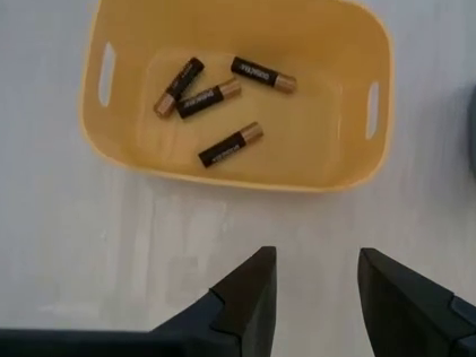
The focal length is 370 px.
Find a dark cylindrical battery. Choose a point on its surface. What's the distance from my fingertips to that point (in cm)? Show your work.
Where the fingertips would meet: at (307, 265), depth ~ 11.0 cm
Dark cylindrical battery: at (249, 133), depth ~ 22.9 cm
Ahead = object depth - fingertip depth = 22.9 - 11.0 = 11.9 cm
Right of the fingertips ~ -2.5 cm
Down from the fingertips ~ -6.1 cm
Total distance = sqrt(ahead**2 + right**2 + down**2) = sqrt(11.9**2 + (-2.5)**2 + (-6.1)**2) = 13.6 cm
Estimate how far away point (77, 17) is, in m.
0.24
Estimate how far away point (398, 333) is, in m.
0.08
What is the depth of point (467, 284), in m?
0.24
